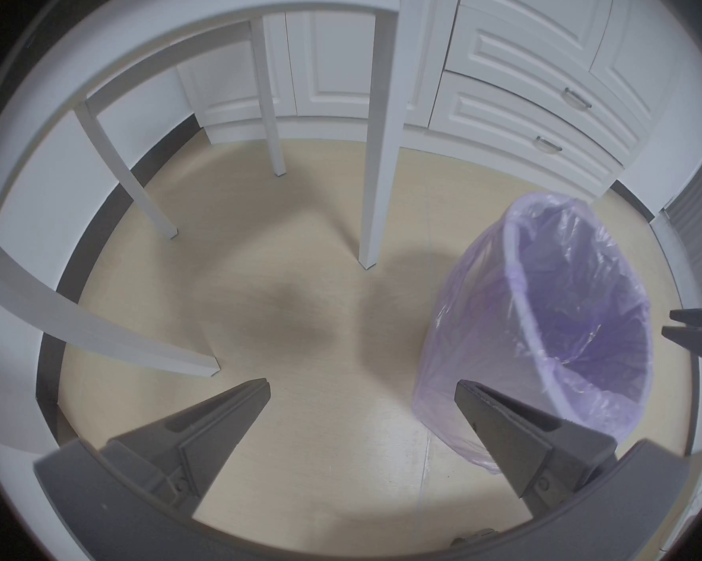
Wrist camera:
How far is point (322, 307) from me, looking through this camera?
34.8 cm
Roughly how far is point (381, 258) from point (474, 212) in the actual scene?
29.7 cm
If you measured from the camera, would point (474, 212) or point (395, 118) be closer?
Point (395, 118)
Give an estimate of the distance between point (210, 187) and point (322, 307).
51.2 cm
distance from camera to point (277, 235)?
41.8 cm
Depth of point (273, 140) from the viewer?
41.9 cm
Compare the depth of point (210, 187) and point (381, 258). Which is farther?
Point (210, 187)
